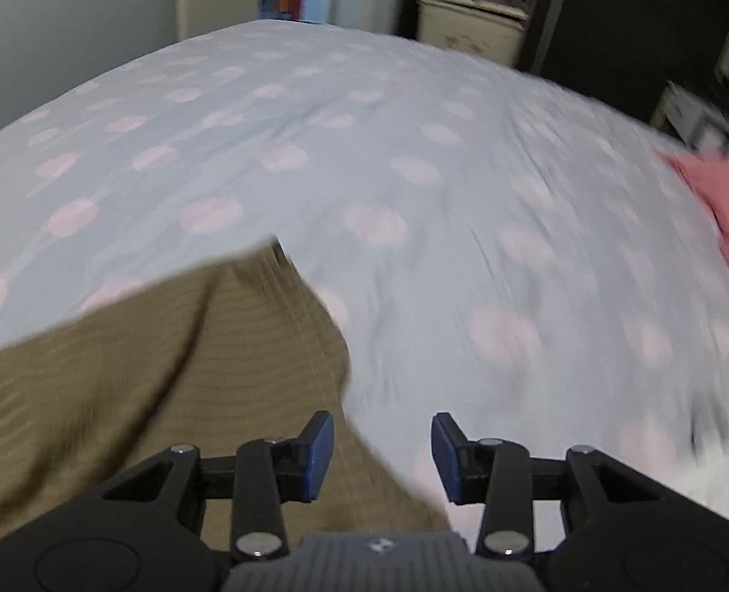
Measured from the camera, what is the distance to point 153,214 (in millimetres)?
426

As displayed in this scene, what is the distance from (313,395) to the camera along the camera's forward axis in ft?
0.88

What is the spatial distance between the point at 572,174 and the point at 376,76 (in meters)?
0.46

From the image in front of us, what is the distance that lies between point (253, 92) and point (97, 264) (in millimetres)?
479

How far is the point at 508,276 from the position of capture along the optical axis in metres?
0.42

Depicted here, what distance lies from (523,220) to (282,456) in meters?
0.47

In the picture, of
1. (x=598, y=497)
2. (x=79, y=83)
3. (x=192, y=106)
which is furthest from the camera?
(x=79, y=83)

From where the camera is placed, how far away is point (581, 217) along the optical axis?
0.53m

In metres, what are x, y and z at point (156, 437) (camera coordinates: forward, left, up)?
(0.230, 0.131, -0.086)

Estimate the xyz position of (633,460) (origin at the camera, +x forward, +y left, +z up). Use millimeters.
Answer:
(281, -224, -136)

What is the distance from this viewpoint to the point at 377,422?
0.29 m

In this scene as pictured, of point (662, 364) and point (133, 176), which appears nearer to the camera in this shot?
point (662, 364)

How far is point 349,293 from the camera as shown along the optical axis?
14.75 inches

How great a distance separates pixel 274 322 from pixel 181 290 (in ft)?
0.26

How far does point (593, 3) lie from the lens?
138.3 centimetres

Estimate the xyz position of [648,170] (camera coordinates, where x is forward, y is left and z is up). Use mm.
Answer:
(727, -601, 282)

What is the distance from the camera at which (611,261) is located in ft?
1.52

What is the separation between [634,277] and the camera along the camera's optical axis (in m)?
0.45

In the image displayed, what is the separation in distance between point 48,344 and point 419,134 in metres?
0.57

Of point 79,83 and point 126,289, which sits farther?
point 79,83

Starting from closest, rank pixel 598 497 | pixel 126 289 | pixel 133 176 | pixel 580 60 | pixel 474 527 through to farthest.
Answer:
pixel 598 497 < pixel 474 527 < pixel 126 289 < pixel 133 176 < pixel 580 60

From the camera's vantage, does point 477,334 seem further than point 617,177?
No

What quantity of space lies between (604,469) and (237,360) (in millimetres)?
247
